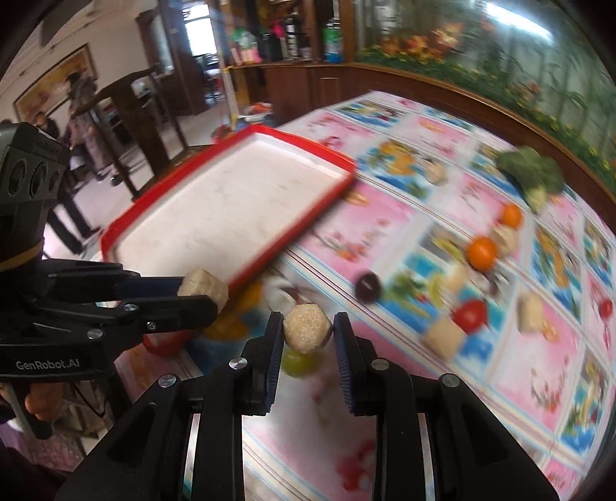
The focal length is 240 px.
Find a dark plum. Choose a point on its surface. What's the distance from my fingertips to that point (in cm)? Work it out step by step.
Where the fingertips would meet: pixel (307, 322), depth ~ 12.9 cm
Dark plum: pixel (368, 284), depth ~ 17.8 cm
Ahead = object depth - fingertip depth = 17.8 - 12.9 = 4.9 cm
Right of the fingertips ~ 4.7 cm
Down from the fingertips ~ -1.5 cm
Total distance = sqrt(ahead**2 + right**2 + down**2) = sqrt(4.9**2 + 4.7**2 + (-1.5)**2) = 7.0 cm
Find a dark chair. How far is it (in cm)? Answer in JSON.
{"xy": [127, 127], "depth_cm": 64.3}
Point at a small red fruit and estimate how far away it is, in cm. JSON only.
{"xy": [470, 316], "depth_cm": 14.8}
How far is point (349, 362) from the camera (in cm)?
8.1
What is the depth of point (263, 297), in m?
0.203
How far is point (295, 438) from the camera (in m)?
0.132
